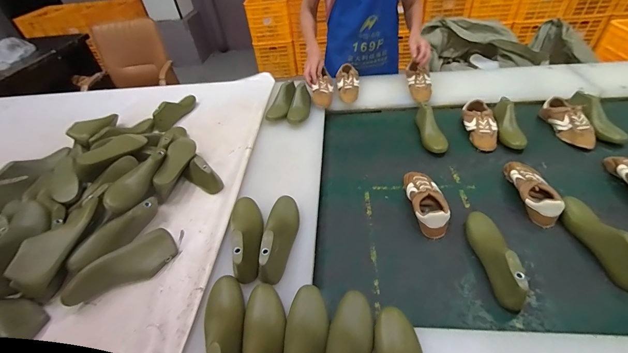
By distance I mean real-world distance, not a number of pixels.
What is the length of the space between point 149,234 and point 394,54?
120.9cm

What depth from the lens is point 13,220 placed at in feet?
2.401

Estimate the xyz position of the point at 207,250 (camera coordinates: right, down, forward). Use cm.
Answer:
(-26.0, 18.1, 72.6)

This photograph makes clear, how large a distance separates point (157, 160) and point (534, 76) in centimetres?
145.7

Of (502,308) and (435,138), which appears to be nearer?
(502,308)

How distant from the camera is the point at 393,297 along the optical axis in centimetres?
64.9

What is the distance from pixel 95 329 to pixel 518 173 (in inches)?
42.88

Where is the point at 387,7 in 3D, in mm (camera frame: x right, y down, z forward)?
(296, -679, 1194)

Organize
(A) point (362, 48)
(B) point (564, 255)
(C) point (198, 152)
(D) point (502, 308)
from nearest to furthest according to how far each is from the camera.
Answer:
(D) point (502, 308) → (B) point (564, 255) → (C) point (198, 152) → (A) point (362, 48)

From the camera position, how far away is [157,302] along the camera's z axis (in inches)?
25.28

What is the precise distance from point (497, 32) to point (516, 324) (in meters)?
1.457

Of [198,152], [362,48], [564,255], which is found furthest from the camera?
[362,48]

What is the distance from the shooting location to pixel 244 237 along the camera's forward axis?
655mm

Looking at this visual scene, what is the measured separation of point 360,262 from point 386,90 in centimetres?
77.7

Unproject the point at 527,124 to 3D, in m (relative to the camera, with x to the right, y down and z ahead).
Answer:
(0.764, -0.184, 1.064)

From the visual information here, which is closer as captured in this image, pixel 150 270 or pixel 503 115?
pixel 150 270

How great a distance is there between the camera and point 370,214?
831mm

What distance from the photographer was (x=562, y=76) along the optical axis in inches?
46.97

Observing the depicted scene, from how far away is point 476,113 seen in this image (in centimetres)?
103.6

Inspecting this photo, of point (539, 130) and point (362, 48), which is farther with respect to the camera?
point (362, 48)

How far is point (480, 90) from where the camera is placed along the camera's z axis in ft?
3.955

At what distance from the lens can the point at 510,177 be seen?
2.726 feet

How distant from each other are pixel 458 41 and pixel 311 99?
1.035 meters
